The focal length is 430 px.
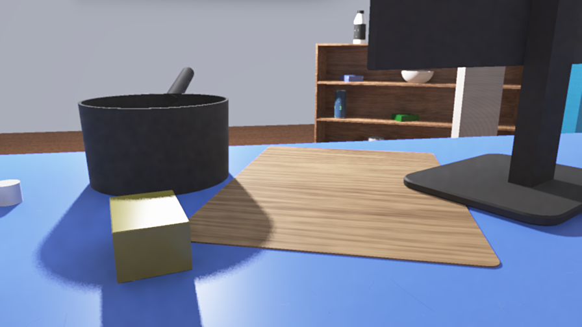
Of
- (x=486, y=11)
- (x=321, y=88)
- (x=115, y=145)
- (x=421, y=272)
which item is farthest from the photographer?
(x=321, y=88)

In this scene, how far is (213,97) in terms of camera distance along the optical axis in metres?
0.57

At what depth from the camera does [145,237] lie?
0.936ft

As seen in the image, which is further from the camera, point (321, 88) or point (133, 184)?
point (321, 88)

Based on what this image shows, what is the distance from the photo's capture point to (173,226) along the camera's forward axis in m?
0.29

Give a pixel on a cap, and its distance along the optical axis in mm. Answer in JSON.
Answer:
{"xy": [10, 193], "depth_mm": 428}

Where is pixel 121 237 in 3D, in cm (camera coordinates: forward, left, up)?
(27.9, 11.0, -4.8)

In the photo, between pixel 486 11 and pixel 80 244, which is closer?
pixel 80 244

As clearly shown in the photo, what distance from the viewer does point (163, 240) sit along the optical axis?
0.954 feet

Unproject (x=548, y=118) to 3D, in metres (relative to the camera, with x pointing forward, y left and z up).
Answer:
(0.449, -0.269, 0.047)

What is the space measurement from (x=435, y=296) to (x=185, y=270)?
6.65 inches

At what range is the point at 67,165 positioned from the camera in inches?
23.10

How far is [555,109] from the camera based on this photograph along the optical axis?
1.494ft

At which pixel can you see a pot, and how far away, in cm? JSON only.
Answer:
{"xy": [156, 141], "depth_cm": 44.1}

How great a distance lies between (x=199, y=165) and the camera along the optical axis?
47.2 centimetres

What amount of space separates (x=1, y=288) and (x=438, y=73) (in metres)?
1.93

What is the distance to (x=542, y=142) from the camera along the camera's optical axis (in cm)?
45.1

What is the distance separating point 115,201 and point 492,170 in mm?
429

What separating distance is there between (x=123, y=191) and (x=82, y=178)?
106mm

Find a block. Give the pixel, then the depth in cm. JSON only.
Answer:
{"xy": [149, 235], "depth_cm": 28.6}
